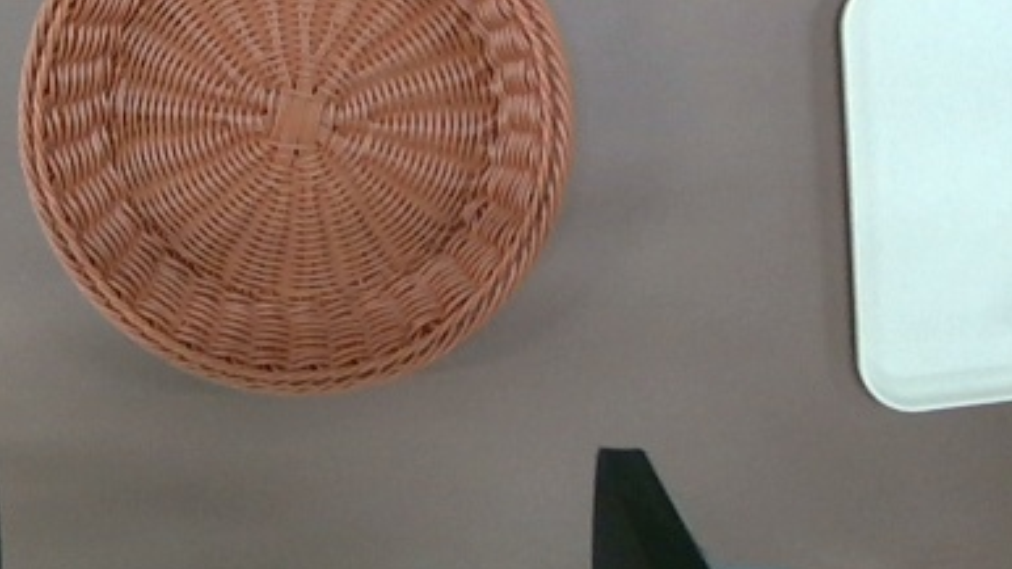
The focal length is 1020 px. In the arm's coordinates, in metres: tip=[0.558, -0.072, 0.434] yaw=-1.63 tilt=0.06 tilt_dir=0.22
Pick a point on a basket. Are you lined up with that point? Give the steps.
Basket: at (300, 82)
Where the gripper would land: (366, 151)
Gap right in the image: about -0.037 m
Gap up in the image: about 0.040 m
Image right, in the arm's axes = (cos(yaw), sin(yaw)) = (cos(-1.63), sin(-1.63)) = (-0.059, -0.998)
Image up, in the arm's axes = (-sin(yaw), cos(yaw)) = (0.998, -0.059)
Move = gap right * image right + gap up * image up = -0.037 * (-0.059, -0.998) + 0.040 * (0.998, -0.059) = (0.042, 0.035) m
Target = tip + move = (0.558, -0.072) + (0.042, 0.035) = (0.600, -0.037) m
Length of the move = sqrt(0.042^2 + 0.035^2) = 0.055 m
Lined up (within 0.02 m)? 0.055 >= 0.02, so no
